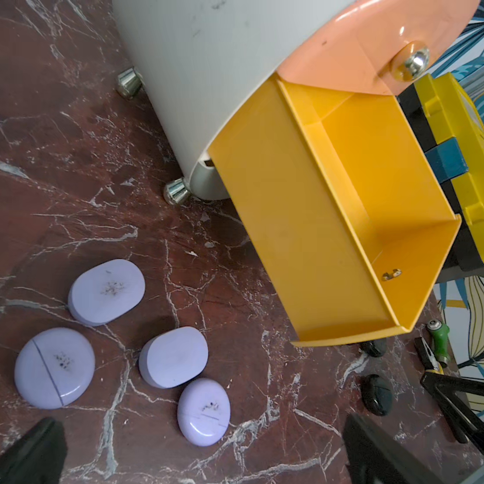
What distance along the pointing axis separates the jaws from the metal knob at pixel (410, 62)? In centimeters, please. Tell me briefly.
About 17 centimetres along the axis.
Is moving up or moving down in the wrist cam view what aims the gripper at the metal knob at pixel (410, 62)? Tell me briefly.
In the picture, up.
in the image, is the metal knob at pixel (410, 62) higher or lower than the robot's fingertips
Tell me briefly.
The metal knob at pixel (410, 62) is higher in the image.
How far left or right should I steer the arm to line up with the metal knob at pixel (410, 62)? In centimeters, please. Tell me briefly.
14 centimetres right to line up with the metal knob at pixel (410, 62).
